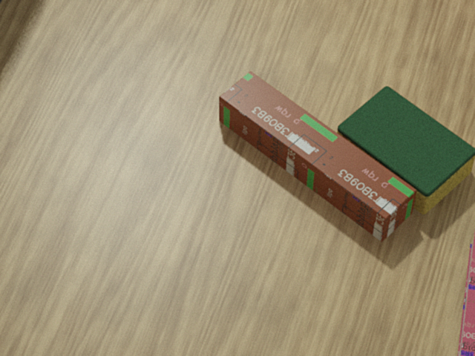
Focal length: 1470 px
| depth to the sponge at <410, 145> | 1.33 metres |
| depth to the box at <317, 156> | 1.31 metres |
| depth to pixel <131, 69> | 1.42 metres |
